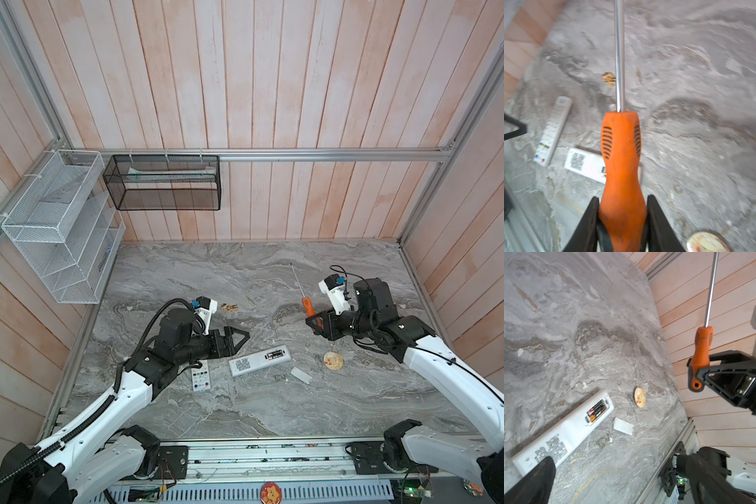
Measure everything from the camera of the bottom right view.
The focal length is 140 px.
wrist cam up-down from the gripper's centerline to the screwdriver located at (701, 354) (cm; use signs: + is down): -2.7
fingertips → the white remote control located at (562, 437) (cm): 15.1
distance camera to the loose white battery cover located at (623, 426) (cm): 33.3
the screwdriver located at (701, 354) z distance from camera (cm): 21.3
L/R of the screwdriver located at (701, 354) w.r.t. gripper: right
